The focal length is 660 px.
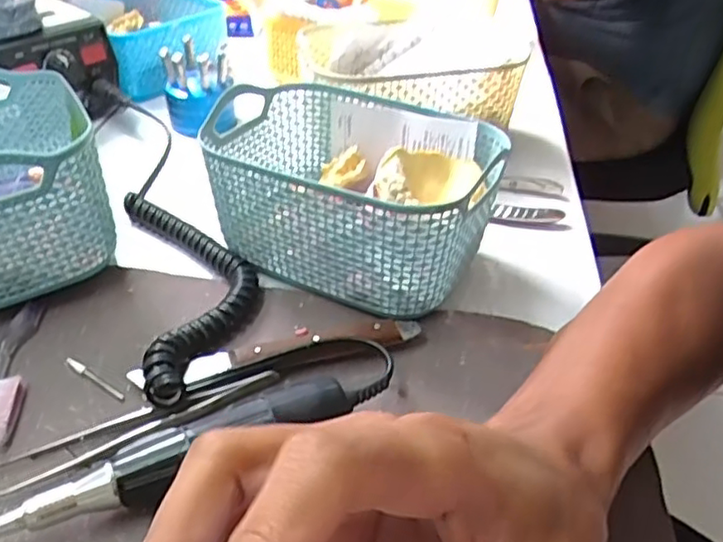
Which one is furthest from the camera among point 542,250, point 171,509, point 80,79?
point 80,79

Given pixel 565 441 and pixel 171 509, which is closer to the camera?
pixel 171 509

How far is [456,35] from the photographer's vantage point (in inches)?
29.58

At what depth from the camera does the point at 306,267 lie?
0.382 m

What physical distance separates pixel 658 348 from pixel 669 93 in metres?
1.090

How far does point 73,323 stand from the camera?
1.211ft

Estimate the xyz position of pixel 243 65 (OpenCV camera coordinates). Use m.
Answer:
(-0.136, -0.237, 0.760)

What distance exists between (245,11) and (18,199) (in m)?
0.487

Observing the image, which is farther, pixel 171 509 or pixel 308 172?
pixel 308 172

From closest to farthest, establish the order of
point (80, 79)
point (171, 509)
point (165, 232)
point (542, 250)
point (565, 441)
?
point (171, 509) < point (565, 441) < point (165, 232) < point (542, 250) < point (80, 79)

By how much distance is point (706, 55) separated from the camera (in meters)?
1.191

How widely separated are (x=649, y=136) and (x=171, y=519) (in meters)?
1.336

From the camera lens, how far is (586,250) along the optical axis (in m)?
0.476

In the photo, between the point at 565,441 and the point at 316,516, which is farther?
the point at 565,441

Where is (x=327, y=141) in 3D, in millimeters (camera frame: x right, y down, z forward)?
(-24, -91, 464)

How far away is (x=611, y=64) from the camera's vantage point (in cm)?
115.8

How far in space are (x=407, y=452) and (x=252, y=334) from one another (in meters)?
0.225

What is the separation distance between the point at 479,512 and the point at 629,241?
63.17 inches

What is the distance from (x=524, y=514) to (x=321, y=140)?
33.2 centimetres

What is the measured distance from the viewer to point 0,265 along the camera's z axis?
1.119ft

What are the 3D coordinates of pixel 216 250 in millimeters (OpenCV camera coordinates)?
(-91, -13, 411)

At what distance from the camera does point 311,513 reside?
0.130 meters

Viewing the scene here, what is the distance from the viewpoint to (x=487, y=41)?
2.604ft
